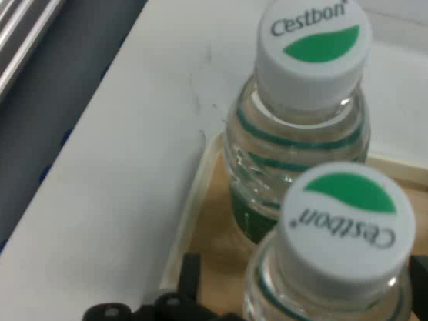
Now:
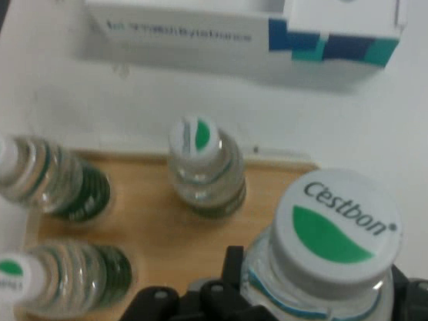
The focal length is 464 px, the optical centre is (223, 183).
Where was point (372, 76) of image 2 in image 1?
out of view
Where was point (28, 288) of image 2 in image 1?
out of view
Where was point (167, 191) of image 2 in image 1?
hidden
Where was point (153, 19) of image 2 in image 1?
out of view
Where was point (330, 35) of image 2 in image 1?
out of view
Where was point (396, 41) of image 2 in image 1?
out of view
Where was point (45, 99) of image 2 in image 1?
[226, 62]
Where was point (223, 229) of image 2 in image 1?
out of view
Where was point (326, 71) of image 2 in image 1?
out of view
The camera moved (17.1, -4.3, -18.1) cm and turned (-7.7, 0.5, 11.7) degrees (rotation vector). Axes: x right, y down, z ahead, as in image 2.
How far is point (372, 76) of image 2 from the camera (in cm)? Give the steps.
In image 1: out of view, so can't triangulate
Depth ≈ 48.4 cm
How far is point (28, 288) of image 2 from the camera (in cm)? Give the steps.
In image 1: out of view, so can't triangulate
Depth ≈ 28.9 cm
